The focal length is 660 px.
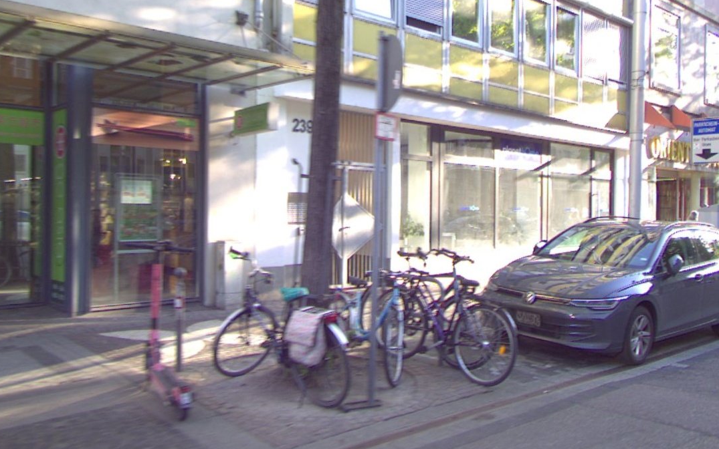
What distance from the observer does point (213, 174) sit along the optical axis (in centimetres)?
941

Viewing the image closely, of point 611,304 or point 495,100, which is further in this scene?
point 495,100

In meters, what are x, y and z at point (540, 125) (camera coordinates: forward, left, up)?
(14.86, -3.95, 2.11)

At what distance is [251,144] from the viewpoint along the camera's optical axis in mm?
9861

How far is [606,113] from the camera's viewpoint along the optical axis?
17485mm

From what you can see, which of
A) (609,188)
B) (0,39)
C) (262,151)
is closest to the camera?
(0,39)

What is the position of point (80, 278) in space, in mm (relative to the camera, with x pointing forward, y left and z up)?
(8150, 3514, -651)

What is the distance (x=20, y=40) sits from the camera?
22.5 ft

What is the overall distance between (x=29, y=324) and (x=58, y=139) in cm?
239

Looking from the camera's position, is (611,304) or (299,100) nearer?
(611,304)

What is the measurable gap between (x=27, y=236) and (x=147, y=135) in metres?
2.04

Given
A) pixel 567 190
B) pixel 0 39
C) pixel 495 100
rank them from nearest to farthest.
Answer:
pixel 0 39, pixel 495 100, pixel 567 190

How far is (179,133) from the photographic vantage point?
9.06m

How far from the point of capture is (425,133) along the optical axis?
1324 centimetres

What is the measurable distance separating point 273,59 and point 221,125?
5.81ft

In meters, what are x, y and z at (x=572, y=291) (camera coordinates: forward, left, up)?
(7.11, -2.21, -0.67)

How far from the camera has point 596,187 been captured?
17.5m

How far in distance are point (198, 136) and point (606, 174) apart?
12221 mm

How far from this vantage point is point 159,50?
24.0 ft

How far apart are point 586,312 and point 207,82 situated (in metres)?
5.80

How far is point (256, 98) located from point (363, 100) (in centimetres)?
201

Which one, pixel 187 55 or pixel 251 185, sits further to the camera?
pixel 251 185

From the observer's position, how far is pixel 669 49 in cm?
2116
